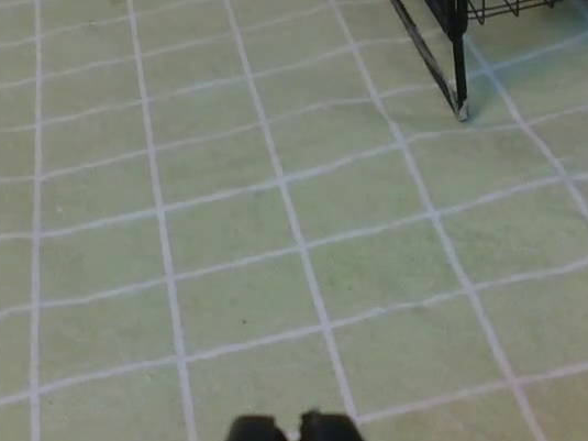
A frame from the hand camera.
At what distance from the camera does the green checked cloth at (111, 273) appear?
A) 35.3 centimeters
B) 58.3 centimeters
A
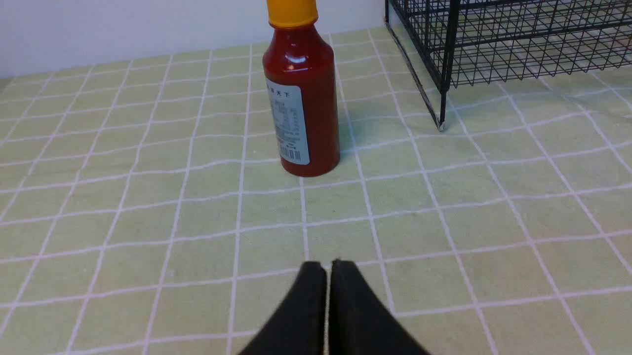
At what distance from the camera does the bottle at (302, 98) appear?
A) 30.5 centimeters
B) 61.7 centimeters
A
